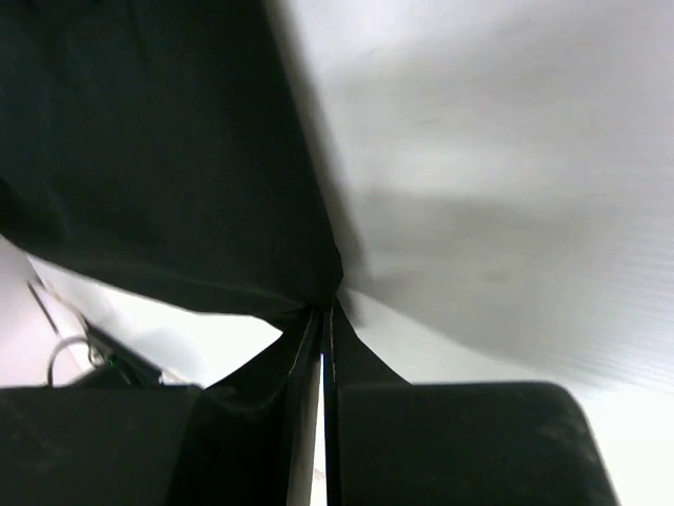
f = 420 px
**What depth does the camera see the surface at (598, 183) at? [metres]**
around 0.091 m

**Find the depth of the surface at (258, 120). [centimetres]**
around 14.3 cm

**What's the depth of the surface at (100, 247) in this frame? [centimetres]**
around 26.5 cm

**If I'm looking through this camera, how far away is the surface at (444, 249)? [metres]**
around 0.125 m

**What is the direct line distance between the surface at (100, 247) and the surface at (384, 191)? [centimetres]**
around 21.7 cm

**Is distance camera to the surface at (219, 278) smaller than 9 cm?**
no

